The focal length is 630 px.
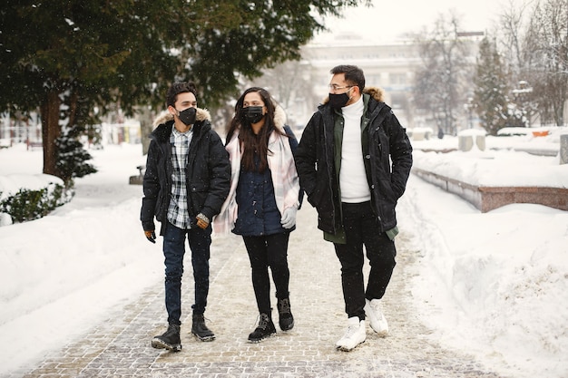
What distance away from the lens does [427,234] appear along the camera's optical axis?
8875mm

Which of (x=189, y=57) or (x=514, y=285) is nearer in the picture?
(x=514, y=285)

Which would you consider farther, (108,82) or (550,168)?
(108,82)

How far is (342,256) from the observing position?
15.8 ft

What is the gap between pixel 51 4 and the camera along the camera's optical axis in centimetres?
943

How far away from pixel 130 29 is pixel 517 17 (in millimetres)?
11485

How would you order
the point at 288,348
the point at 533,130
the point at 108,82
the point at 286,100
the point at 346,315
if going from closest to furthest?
the point at 288,348 → the point at 346,315 → the point at 108,82 → the point at 533,130 → the point at 286,100

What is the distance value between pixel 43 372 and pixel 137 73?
28.8ft

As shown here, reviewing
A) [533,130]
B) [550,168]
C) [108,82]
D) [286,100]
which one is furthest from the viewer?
[286,100]

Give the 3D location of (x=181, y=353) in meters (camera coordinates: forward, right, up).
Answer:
(4.69, -0.77, -1.22)

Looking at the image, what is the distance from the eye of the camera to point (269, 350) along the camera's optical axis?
4.68 m

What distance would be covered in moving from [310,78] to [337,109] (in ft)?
196

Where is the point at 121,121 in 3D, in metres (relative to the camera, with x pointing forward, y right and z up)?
(53.94, -13.96, 5.83)

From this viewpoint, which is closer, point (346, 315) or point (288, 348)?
point (288, 348)

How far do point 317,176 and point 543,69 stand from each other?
11.4 m

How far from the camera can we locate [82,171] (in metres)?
14.6

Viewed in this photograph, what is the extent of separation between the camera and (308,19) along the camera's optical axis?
12859 millimetres

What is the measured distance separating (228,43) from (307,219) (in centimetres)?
433

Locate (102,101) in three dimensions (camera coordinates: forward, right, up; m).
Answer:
(16.30, -4.69, 2.26)

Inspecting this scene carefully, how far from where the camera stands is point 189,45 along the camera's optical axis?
1421 centimetres

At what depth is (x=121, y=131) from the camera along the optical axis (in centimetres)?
5256

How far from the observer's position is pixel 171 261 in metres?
4.88

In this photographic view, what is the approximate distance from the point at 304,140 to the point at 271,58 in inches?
373
